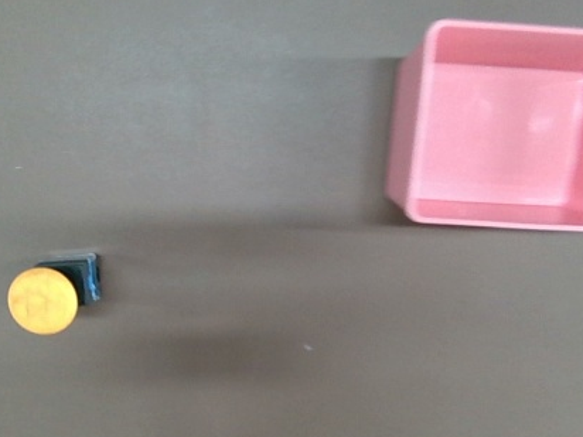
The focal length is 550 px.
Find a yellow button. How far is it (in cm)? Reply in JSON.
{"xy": [43, 301], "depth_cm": 30.9}
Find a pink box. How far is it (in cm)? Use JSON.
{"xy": [531, 127], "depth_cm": 37.3}
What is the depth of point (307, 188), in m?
0.38
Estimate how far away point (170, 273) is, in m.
0.39
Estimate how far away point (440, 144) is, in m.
0.37
